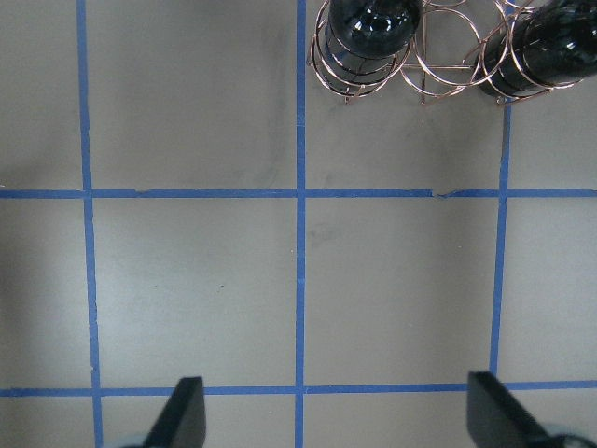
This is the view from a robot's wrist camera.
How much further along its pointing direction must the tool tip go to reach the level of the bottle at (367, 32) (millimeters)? 182 millimeters
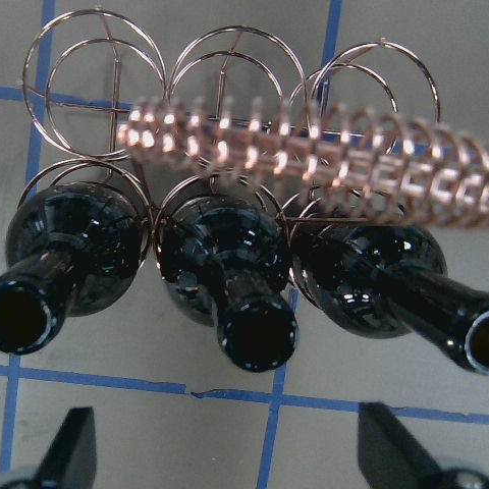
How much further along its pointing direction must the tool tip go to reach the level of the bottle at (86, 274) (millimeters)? 57 millimeters
